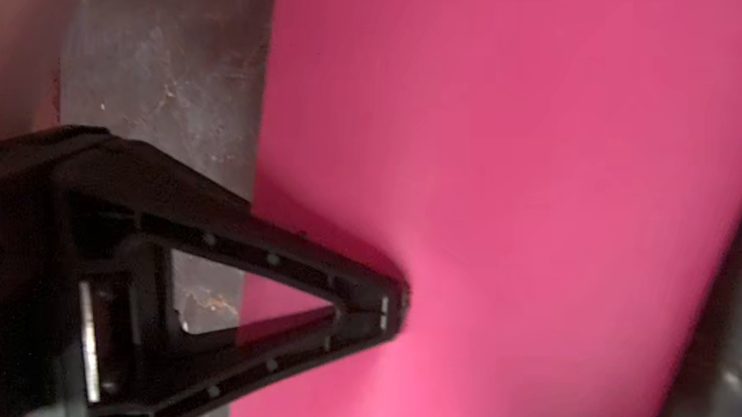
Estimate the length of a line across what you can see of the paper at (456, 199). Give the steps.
True span ≈ 9.2 cm
Edges: (264, 117), (701, 304)
Span in pixels = sqrt((701 - 264)^2 + (304 - 117)^2) = 475 px
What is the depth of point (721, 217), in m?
0.081
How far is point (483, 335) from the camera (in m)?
0.115
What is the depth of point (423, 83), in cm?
11.3
